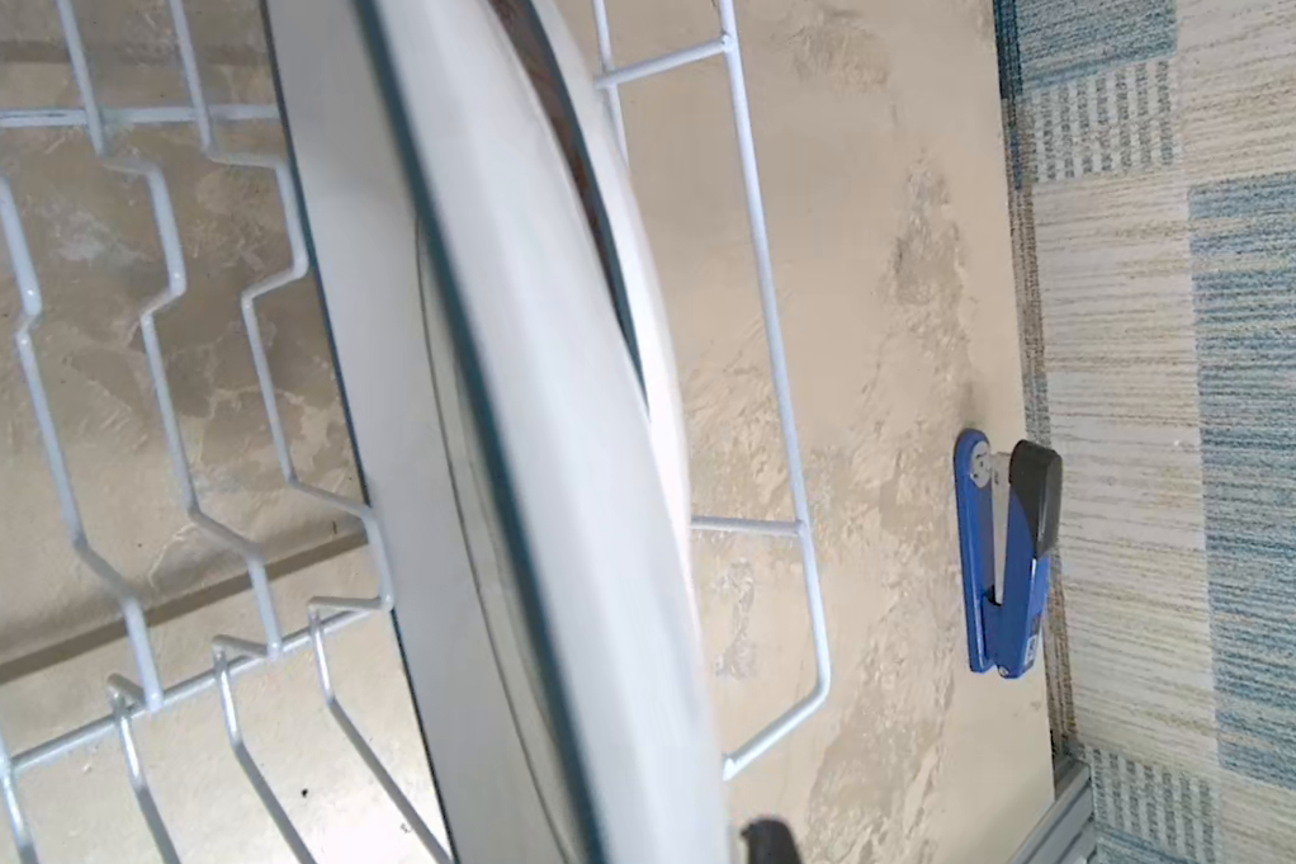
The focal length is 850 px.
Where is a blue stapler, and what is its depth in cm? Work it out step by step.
Pixel: (1004, 558)
Opposite edges: (1007, 464), (1007, 678)
Span in the image = 678 - 464 = 214 px
Actual span ≈ 13.3 cm
Distance from the camera = focal length × actual span / span in the image = 850 × 13.3 / 214 = 52.8 cm
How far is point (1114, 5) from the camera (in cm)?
59.6
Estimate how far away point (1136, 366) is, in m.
0.629
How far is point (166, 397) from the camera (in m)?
0.251
